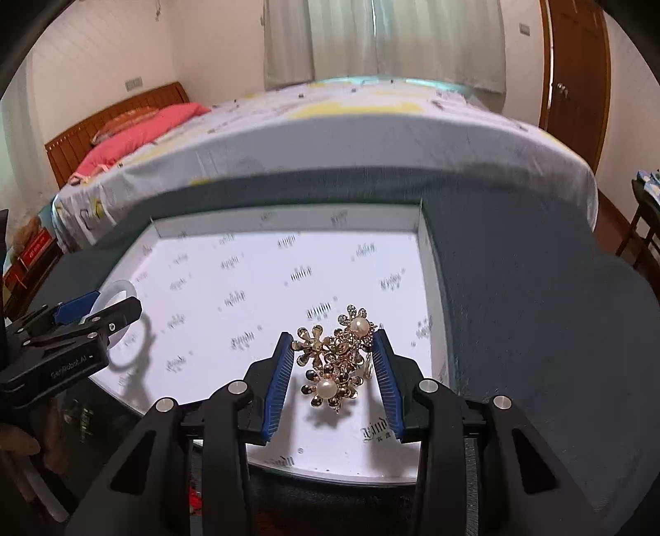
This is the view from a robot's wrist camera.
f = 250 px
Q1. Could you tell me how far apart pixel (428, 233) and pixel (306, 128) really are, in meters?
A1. 0.31m

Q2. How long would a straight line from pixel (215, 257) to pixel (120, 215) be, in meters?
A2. 0.65m

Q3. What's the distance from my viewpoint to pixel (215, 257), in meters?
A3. 0.24m

